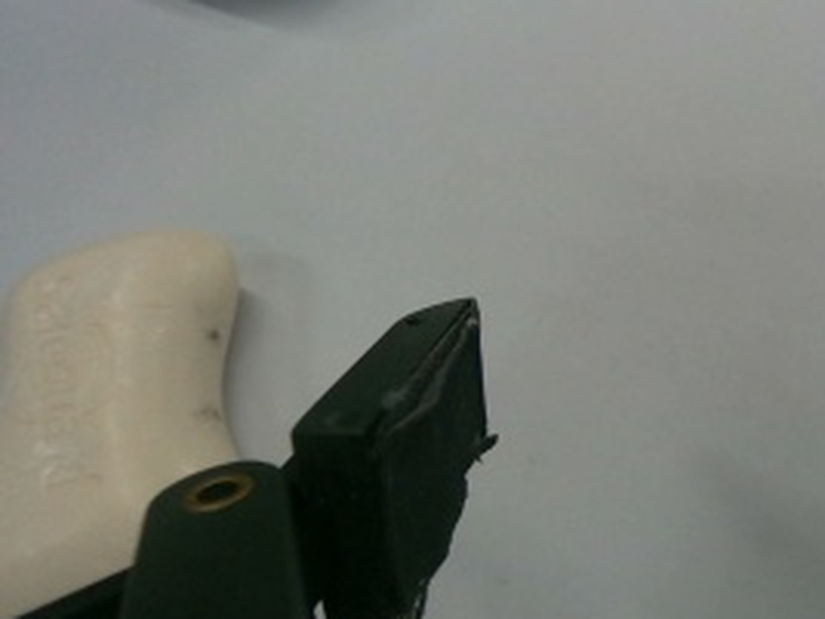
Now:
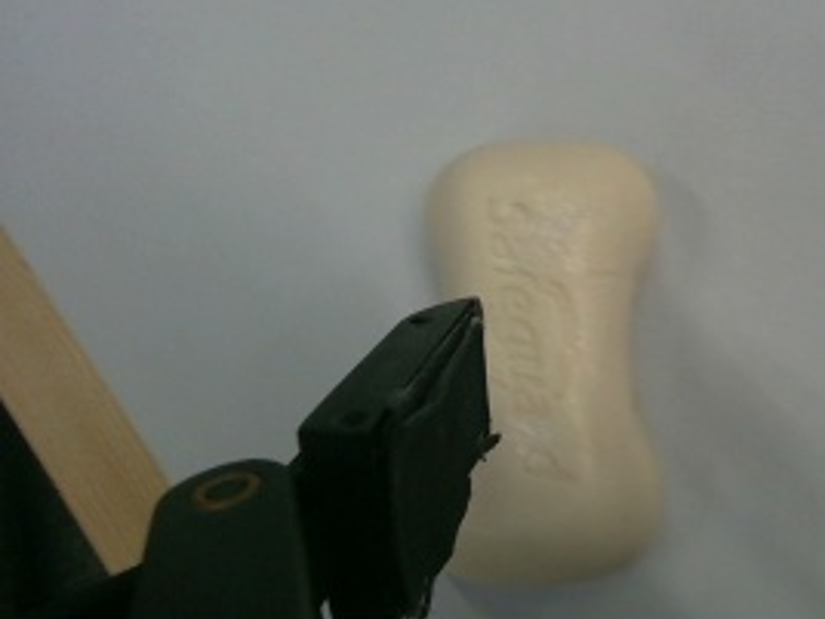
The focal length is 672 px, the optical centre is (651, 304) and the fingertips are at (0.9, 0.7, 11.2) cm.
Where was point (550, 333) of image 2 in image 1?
[86, 364]
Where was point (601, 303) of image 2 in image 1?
[145, 330]
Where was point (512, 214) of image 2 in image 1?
[57, 286]
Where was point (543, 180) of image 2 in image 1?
[93, 256]
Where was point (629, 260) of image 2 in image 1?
[184, 294]
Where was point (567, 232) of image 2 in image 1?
[107, 282]
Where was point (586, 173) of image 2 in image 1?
[140, 241]
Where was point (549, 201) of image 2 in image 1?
[92, 266]
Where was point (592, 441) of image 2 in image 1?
[123, 439]
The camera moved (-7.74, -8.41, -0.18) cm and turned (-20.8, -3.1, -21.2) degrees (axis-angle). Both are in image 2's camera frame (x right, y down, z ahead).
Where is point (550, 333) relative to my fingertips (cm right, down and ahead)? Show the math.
Match in image 1: (86, 364)
Lens distortion: small
Without the rotation = (86, 364) rotated by (20.8, 3.1, 21.2) degrees = (160, -94)
Shift in y = -94 - 333 = -427 px
Pixels from centre = -94 - 304 = -398 px
Depth = (focal length · move down - pixels from centre · move ahead) / shift = (672 · (-8.41) - (-398) · (-0.18)) / (-427) = (-5651.52 - 71.64) / (-427) = -5723.16 / (-427) = 13.4 cm
Right of the camera = (x - centre x) · depth / focal length = (550 - 651) · 13.4 / 672 = -2.0 cm
Down from the camera = (y - centre y) · depth / focal length = (333 - 304) · 13.4 / 672 = 0.6 cm
From the fingertips = (right, down, depth) - fingertips = (-2.0, 0.6, 13.4) - (0.9, 0.7, 11.2) = (-2.9, -0.1, 2.2) cm
If I closed now, would that point be between the fingertips? no
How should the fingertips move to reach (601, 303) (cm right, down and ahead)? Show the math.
Match in image 1: (145, 330)
Lens distortion: small
Without the rotation = (145, 330) rotated by (20.8, 3.1, 21.2) degrees = (223, -109)
Shift in y = -109 - 303 = -412 px
Pixels from centre = -109 - 304 = -413 px
Depth = (focal length · move down - pixels from centre · move ahead) / shift = (672 · (-8.41) - (-413) · (-0.18)) / (-412) = (-5651.52 - 74.34) / (-412) = -5725.86 / (-412) = 13.9 cm
Right of the camera = (x - centre x) · depth / focal length = (601 - 651) · 13.9 / 672 = -1.0 cm
Down from the camera = (y - centre y) · depth / focal length = (303 - 304) · 13.9 / 672 = 0.0 cm
From the fingertips = (right, down, depth) - fingertips = (-1.0, 0.0, 13.9) - (0.9, 0.7, 11.2) = (-1.9, -0.7, 2.7) cm
If I closed now, would that point be between the fingertips? no
